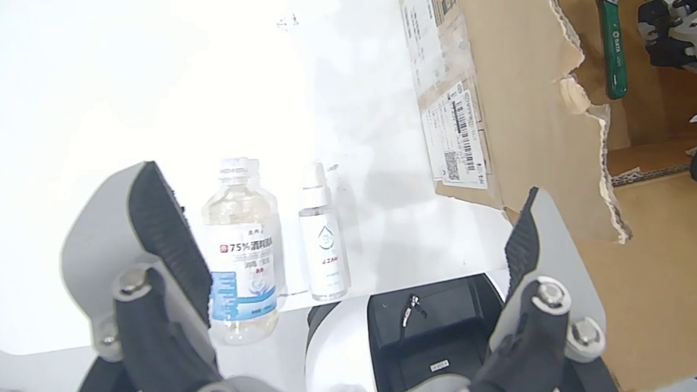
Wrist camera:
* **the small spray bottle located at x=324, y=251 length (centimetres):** 14.6
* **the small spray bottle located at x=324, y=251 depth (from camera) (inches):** 14.2
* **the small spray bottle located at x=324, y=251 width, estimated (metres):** 0.038
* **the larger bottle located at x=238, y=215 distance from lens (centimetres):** 34.0
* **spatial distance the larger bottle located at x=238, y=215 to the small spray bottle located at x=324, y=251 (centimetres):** 9.2
